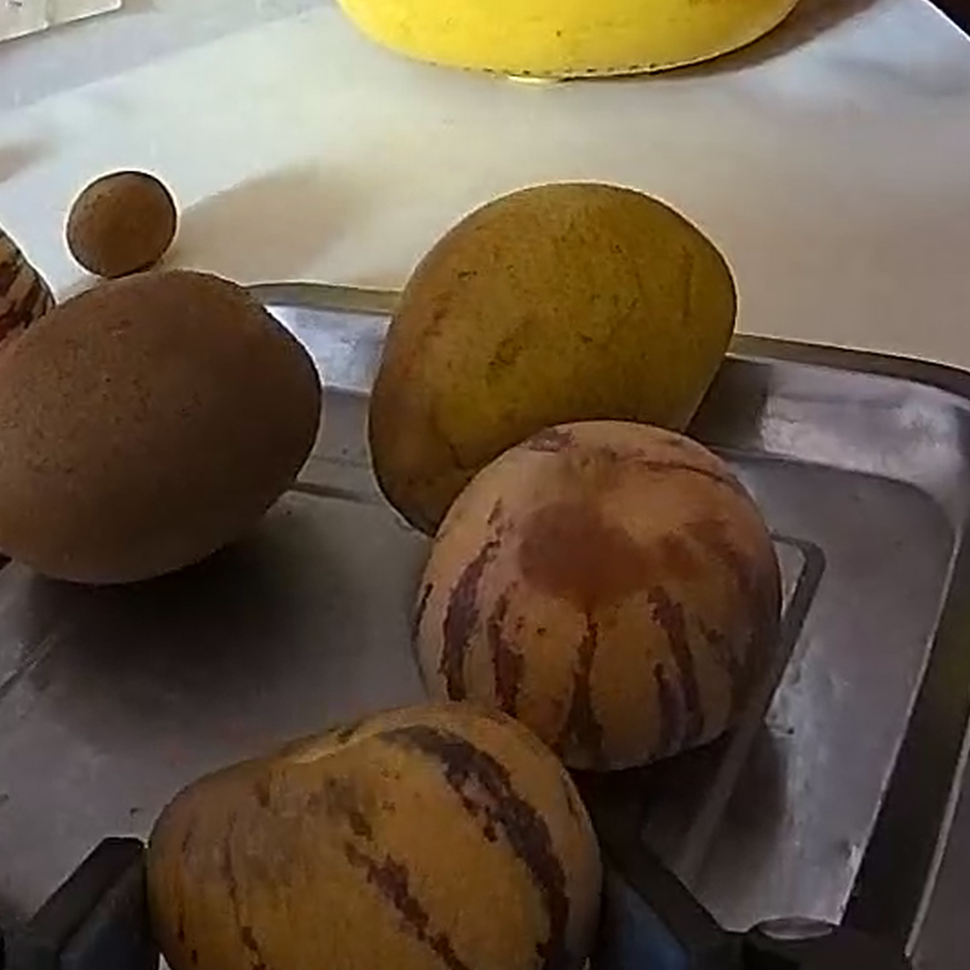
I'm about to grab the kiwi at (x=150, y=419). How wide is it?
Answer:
6.1 centimeters
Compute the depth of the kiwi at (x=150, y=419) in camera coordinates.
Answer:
22.1 centimeters
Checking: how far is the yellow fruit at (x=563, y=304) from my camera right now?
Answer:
21.2 centimeters
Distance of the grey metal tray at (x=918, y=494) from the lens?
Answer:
22.6 centimeters
